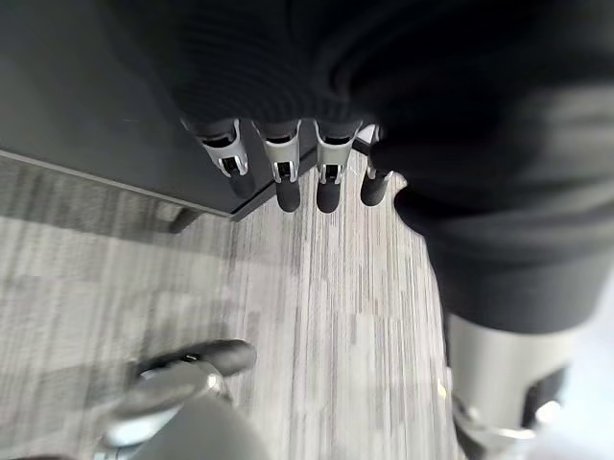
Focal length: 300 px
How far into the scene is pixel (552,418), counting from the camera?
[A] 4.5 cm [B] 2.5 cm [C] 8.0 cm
[C]
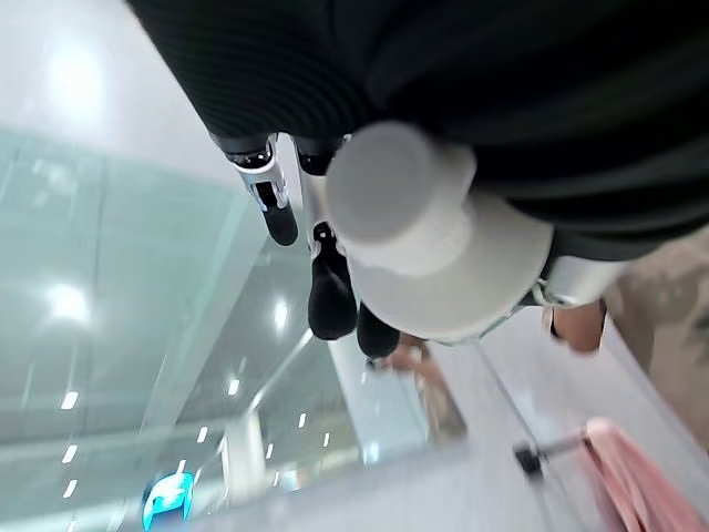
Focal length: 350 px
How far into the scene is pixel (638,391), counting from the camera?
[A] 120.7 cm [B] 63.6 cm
[A]
